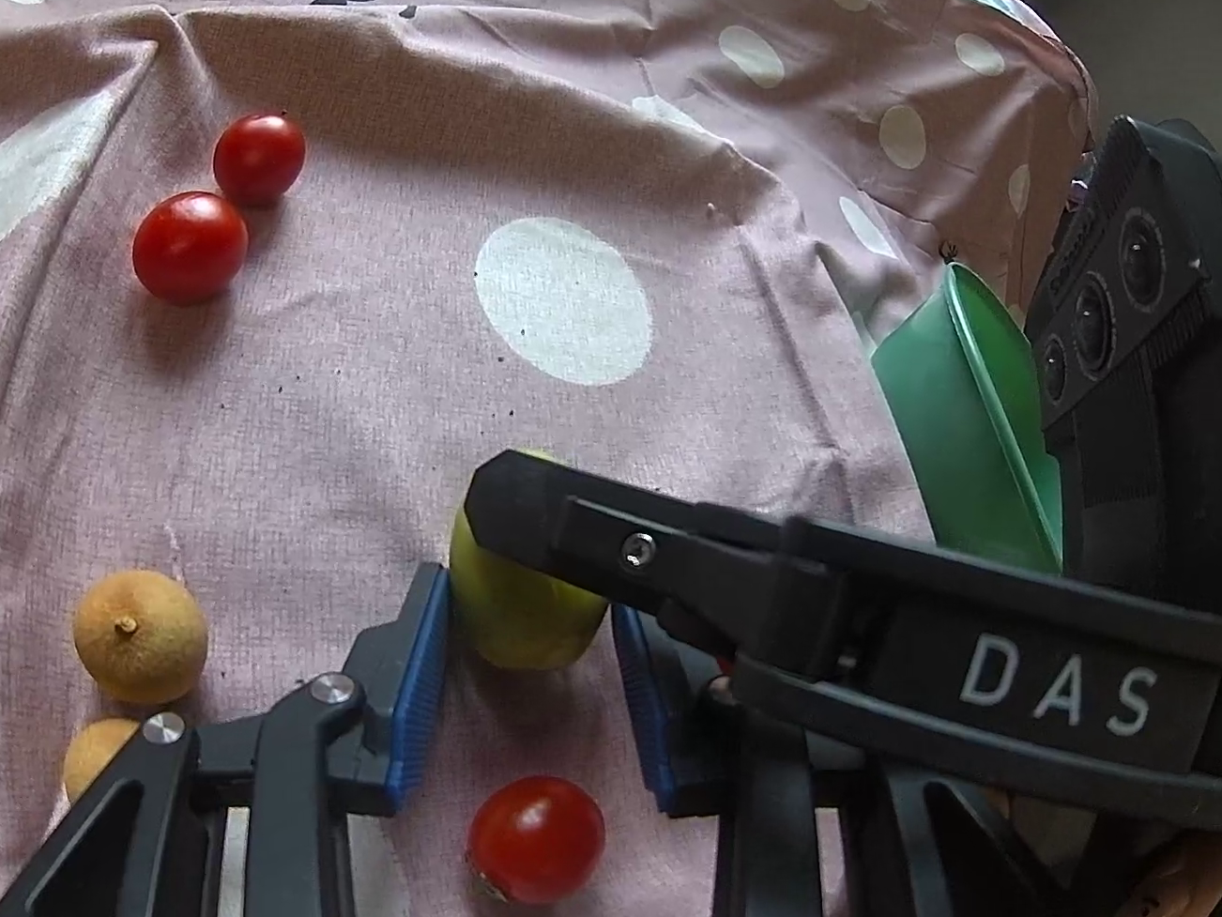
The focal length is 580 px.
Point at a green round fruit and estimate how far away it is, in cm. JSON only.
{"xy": [527, 621], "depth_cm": 10.1}
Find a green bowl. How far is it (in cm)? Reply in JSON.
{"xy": [978, 424], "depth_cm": 15.9}
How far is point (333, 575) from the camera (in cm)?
11.6
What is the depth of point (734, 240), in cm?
23.3
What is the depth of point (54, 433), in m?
0.089
